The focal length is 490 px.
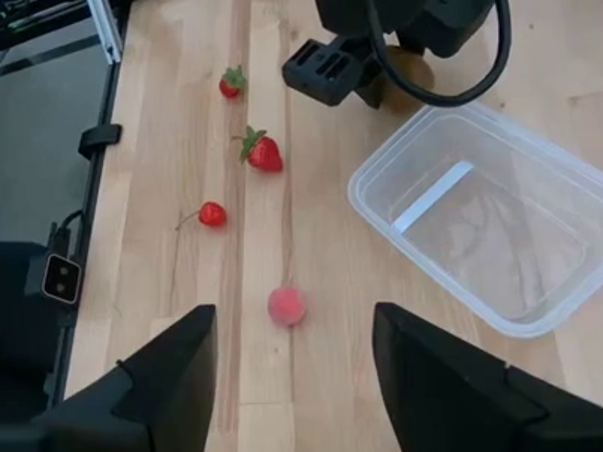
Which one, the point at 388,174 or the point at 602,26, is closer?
the point at 388,174

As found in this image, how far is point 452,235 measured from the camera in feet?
1.313

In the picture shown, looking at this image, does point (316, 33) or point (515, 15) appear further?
point (316, 33)

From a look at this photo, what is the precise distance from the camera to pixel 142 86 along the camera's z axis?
0.588 meters

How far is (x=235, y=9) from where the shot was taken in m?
0.591

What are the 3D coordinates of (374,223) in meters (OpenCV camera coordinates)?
(0.054, -0.001, 0.377)

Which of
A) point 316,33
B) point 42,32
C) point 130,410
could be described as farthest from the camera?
point 42,32

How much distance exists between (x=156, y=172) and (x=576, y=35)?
0.413 metres

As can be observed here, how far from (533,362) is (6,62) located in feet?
8.743

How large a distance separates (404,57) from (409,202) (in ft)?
0.403

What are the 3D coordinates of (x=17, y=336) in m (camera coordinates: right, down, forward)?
(-0.481, 0.186, 0.762)

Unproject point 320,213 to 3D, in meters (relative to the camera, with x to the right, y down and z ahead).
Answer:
(0.016, -0.011, 0.443)

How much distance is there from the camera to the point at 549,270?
36.9 centimetres

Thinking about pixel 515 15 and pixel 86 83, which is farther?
pixel 86 83

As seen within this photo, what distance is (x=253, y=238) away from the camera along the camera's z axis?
45.2cm

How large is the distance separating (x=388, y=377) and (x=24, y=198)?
203.9cm

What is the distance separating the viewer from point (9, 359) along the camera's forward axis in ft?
2.540

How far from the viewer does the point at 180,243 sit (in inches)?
18.64

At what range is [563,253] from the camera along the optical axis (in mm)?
372

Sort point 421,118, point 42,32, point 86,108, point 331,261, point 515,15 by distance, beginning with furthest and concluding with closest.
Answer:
point 86,108 > point 42,32 > point 515,15 > point 331,261 > point 421,118

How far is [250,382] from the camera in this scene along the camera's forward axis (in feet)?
1.300

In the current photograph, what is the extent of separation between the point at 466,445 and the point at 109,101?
0.619 meters

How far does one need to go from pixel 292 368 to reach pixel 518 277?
18.4cm
